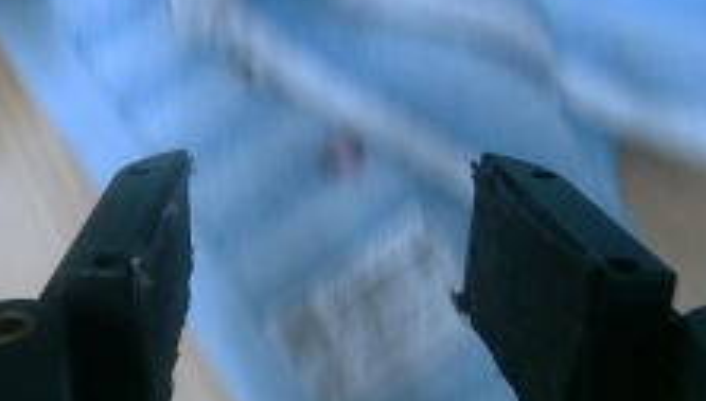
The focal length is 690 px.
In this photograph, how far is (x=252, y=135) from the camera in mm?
155

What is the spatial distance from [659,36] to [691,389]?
11.9 cm

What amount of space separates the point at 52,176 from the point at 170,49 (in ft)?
0.130

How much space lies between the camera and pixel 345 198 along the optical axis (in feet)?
0.511

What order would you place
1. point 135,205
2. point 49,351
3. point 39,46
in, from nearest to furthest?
1. point 49,351
2. point 135,205
3. point 39,46

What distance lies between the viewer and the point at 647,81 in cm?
16.5

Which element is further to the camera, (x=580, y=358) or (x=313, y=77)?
(x=313, y=77)

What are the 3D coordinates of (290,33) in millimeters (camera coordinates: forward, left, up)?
(157, 14, 38)

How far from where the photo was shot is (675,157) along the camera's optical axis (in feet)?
0.541

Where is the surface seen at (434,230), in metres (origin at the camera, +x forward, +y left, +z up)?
(0.157, -0.017, -0.007)

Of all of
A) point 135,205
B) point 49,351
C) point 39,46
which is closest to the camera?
point 49,351

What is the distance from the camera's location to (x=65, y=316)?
67 millimetres

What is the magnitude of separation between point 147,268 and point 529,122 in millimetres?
109

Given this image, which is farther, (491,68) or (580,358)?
(491,68)

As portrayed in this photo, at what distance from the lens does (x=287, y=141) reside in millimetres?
156

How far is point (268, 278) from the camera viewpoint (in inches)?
5.97

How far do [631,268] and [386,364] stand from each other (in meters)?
0.084

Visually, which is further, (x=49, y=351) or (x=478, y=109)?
(x=478, y=109)

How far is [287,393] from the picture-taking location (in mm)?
149

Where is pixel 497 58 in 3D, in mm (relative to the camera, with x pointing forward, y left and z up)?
(162, -32, 32)

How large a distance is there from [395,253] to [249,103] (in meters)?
0.047

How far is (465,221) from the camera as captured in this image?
15.8 cm

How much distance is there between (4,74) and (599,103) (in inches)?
5.37
